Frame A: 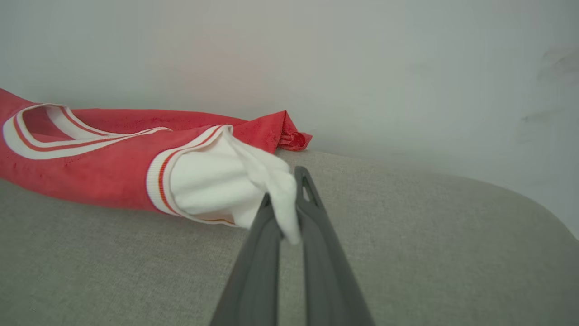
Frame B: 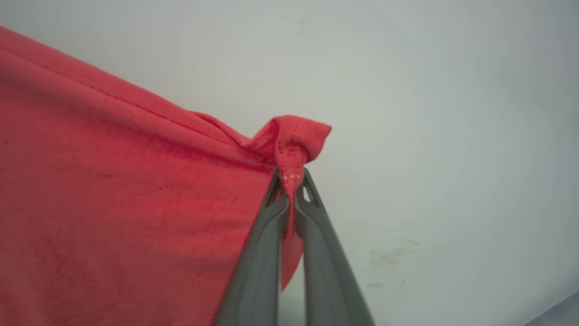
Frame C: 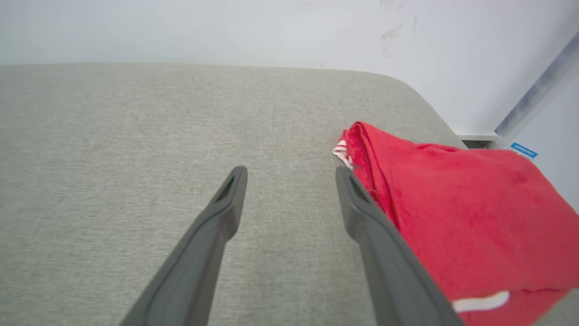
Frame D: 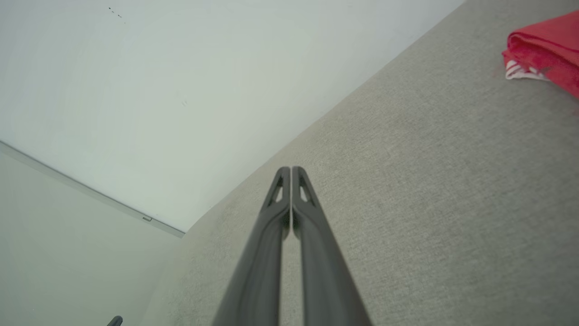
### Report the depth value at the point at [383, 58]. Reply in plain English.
0.565 m.

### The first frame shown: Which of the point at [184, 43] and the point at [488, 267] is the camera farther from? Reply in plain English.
The point at [184, 43] is more distant.

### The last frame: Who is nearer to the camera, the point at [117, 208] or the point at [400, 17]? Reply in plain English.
The closer one is the point at [400, 17].

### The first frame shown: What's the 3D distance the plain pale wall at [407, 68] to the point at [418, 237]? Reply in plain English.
Approximately 0.262 m.

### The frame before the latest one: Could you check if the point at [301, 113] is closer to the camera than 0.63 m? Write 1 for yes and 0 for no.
1

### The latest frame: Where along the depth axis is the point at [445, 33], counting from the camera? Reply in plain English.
Looks like 0.324 m.

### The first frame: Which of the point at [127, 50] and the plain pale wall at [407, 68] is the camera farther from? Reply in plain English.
The point at [127, 50] lies farther out.

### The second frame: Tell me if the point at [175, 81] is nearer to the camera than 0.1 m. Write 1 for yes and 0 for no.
0

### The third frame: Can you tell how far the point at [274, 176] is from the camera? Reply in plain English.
The camera is 0.205 m from the point at [274, 176].

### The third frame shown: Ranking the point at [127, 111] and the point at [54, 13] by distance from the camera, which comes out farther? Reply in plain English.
That would be the point at [54, 13].

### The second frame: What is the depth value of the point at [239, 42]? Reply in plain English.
The camera is 0.299 m from the point at [239, 42].

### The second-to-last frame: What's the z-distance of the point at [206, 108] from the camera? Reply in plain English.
The point at [206, 108] sits about 0.268 m away.

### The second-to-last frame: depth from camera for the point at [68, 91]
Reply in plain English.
That's 0.278 m.

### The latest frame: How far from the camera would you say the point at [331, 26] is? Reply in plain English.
Around 0.534 m.

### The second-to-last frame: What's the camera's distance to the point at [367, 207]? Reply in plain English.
The camera is 0.081 m from the point at [367, 207].

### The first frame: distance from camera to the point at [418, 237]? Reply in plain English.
0.230 m, roughly.

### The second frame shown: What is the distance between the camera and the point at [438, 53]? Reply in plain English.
Estimated at 0.308 m.

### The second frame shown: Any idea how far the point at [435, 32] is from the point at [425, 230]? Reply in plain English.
Roughly 0.338 m in a straight line.

